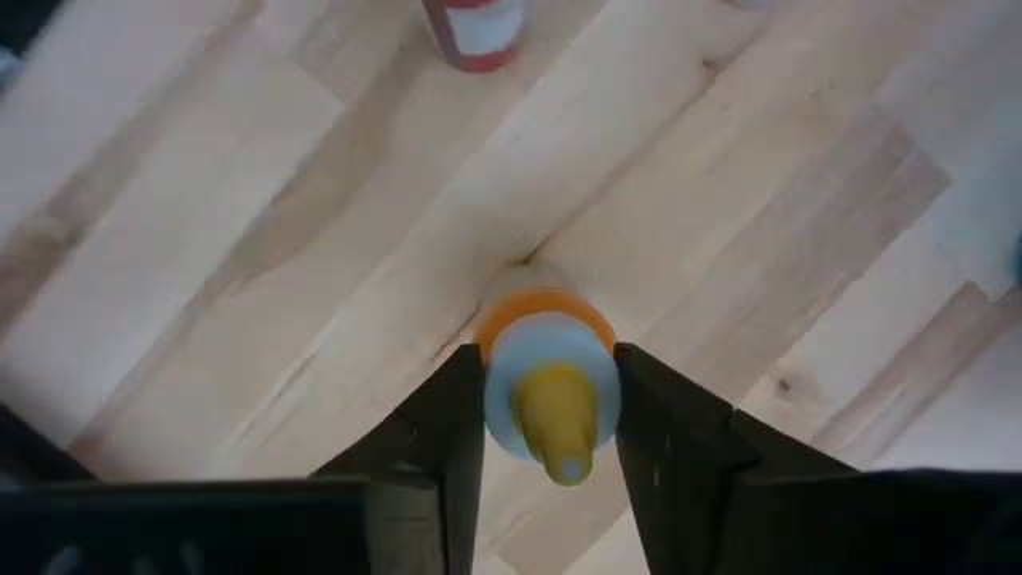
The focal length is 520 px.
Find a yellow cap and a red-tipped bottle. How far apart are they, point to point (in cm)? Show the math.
Yellow cap: pixel (554, 392), depth ≈ 9.0 cm
Red-tipped bottle: pixel (476, 26), depth ≈ 13.7 cm
Offset across the image ≈ 8.9 cm
Depth offset = 13.7 − 9.0 = 4.7 cm
Straight-line distance = √(offset across the image² + depth offset²) = √(8.9² + 4.7²) = 10.1 cm
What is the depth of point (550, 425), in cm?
8.5
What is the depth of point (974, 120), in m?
0.180
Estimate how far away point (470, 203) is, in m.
0.187
